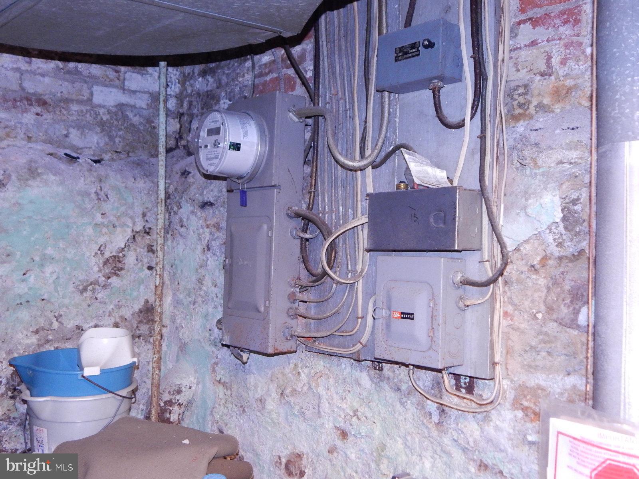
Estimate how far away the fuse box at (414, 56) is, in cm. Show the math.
Endpoints: (377, 58), (462, 58)
True span ≈ 18.5 cm
Span in the image = 462 - 377 = 85 px
Focal length ≈ 700 px
Distance from the camera = focal length * true span / span in the image = 700 * 18.5 / 85 = 152.4 cm
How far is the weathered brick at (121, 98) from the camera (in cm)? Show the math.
Endpoints: (92, 94), (151, 102)
True span ≈ 19.4 cm
Span in the image = sqrt((151 - 92)^2 + (102 - 94)^2) = 60 px
Distance from the camera = focal length * true span / span in the image = 700 * 19.4 / 60 = 226.3 cm
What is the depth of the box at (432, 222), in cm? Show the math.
Endpoints: (368, 218), (481, 218)
True span ≈ 24.7 cm
Span in the image = 481 - 368 = 113 px
Distance from the camera = focal length * true span / span in the image = 700 * 24.7 / 113 = 153.0 cm
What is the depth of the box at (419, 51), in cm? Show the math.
Endpoints: (377, 57), (462, 57)
True span ≈ 18.5 cm
Span in the image = 462 - 377 = 85 px
Distance from the camera = focal length * true span / span in the image = 700 * 18.5 / 85 = 152.4 cm
